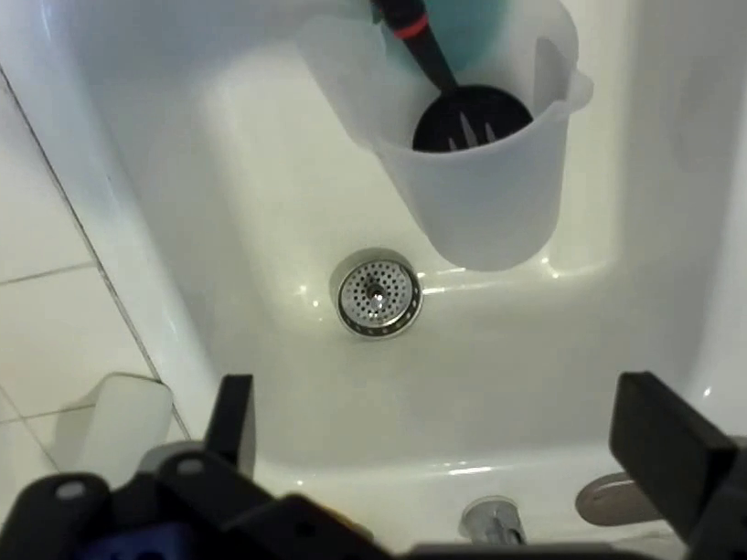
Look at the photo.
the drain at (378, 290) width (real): 8 centimetres
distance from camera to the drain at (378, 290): 64 centimetres
